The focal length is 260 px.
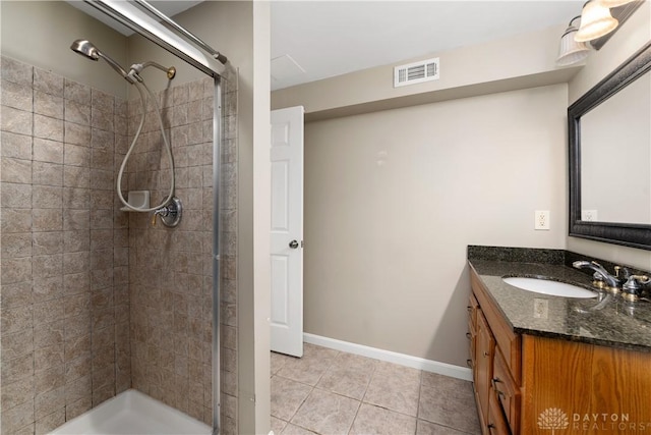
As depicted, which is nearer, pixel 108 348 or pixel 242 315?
pixel 242 315

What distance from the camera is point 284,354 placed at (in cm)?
229

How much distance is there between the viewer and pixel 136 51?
1.63 m

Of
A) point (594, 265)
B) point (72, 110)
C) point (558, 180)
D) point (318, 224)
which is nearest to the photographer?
point (594, 265)

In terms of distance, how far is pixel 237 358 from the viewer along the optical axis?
1319 millimetres

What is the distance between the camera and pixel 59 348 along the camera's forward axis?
55.1 inches

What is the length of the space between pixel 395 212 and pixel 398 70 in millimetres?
1064

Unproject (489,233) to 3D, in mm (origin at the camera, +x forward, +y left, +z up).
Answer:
(1892, -1180, -117)

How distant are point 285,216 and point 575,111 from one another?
2.06 metres

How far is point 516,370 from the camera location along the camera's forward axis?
2.56 ft

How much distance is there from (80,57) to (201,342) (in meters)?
1.70

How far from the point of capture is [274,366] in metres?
2.12

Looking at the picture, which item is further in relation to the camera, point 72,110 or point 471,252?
point 471,252

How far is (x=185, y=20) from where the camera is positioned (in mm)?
1498

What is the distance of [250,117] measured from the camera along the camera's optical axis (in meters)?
1.27

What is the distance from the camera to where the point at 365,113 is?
7.42 ft

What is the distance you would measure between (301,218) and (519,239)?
159cm

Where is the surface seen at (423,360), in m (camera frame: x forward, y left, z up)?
(2.07, -0.77, -1.12)

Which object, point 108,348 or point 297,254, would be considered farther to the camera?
point 297,254

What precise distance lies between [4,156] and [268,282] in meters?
1.34

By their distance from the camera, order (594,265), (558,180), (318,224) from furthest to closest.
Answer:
1. (318,224)
2. (558,180)
3. (594,265)

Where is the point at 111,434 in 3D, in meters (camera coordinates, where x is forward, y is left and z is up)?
(1.48, 1.20, -1.22)

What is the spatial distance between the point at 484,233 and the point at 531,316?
1.20 m
